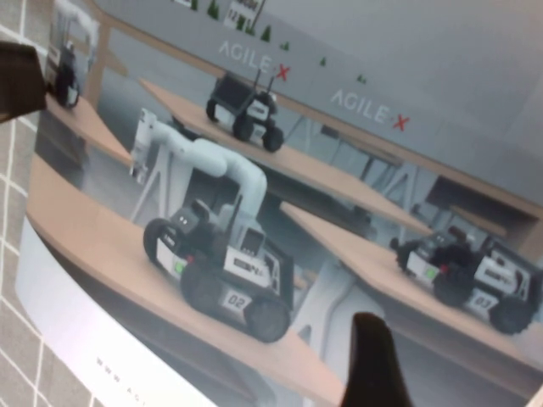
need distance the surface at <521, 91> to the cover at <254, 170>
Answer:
As the crow flies, the surface at <521, 91> to the cover at <254, 170> is 3.0 inches.
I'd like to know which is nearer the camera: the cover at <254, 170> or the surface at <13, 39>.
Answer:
Looking at the cover at <254, 170> and the surface at <13, 39>, the camera sits closer to the cover at <254, 170>.
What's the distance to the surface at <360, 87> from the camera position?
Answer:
The estimated depth of the surface at <360, 87> from the camera is 5.4 inches.
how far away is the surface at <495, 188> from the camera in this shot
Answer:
The surface at <495, 188> has a depth from the camera of 4.9 inches.
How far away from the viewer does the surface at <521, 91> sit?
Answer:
The z-distance from the camera to the surface at <521, 91> is 4.6 inches.
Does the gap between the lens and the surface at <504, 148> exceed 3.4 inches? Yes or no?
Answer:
Yes.
